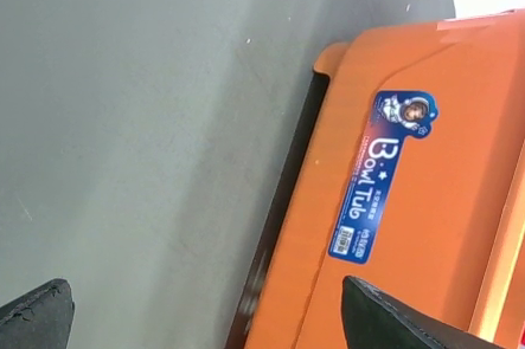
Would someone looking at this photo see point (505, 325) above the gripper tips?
no
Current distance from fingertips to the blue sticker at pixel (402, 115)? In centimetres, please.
22.1
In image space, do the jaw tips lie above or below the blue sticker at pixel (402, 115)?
below
